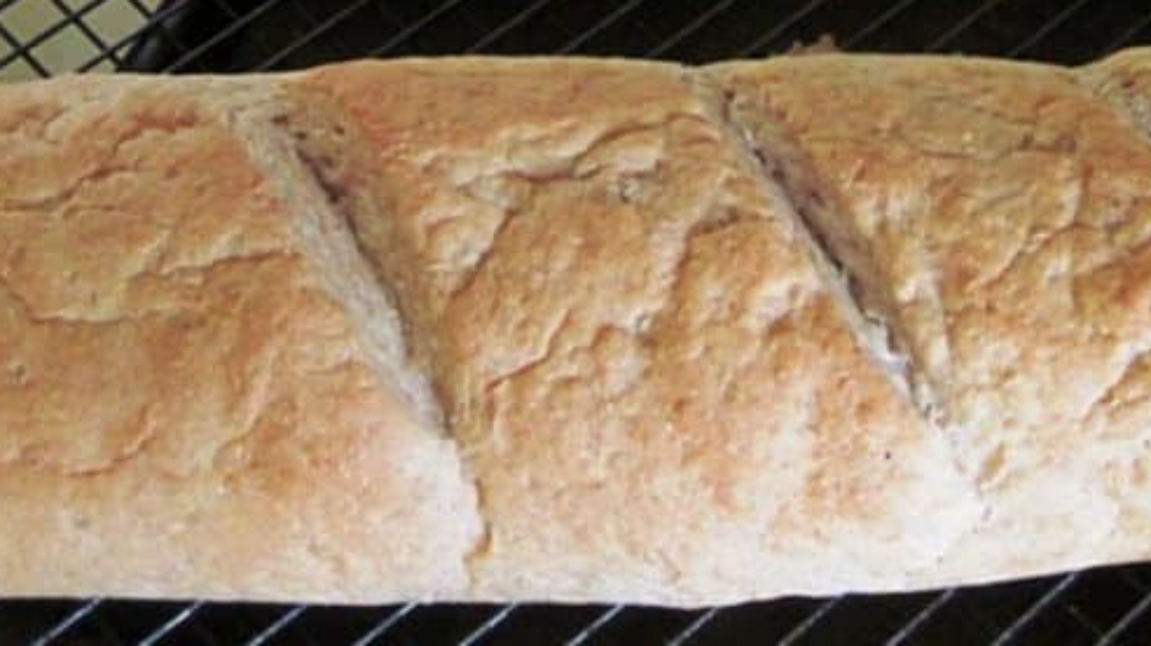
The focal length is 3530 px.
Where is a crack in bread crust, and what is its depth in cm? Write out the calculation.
Pixel: (354, 256)
Edges: (277, 83), (487, 544)
Size in the image = sqrt((487 - 277)^2 + (544 - 83)^2) = 507 px
Physical size ≈ 8.3 cm
Depth = focal length * physical size / size in the image = 3530 * 8.3 / 507 = 57.8 cm
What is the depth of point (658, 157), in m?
0.581
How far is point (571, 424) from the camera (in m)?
0.556
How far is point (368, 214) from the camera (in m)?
0.580
